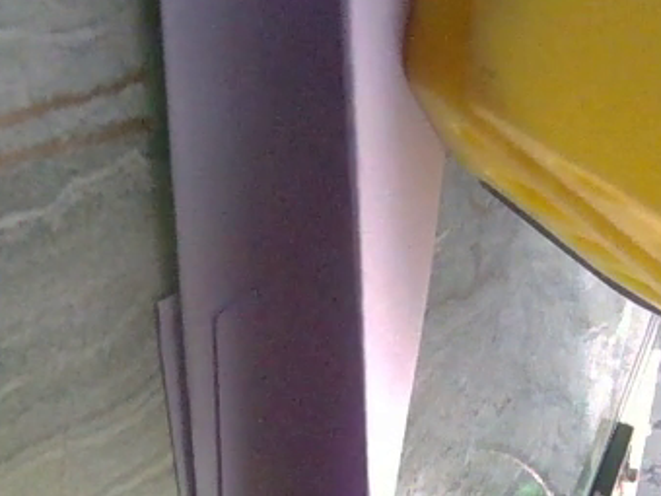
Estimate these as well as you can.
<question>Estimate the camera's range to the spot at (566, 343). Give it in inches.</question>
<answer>9.6 in.</answer>
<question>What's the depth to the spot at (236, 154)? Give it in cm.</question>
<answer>It's 6.3 cm away.</answer>
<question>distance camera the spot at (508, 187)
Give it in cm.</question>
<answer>I'd estimate 8.9 cm.</answer>
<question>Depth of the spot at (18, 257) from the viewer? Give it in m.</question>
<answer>Close to 0.052 m.</answer>
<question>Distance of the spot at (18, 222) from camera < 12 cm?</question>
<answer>Yes</answer>
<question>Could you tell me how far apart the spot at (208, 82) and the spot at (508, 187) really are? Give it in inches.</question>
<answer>Looks like 1.7 in.</answer>
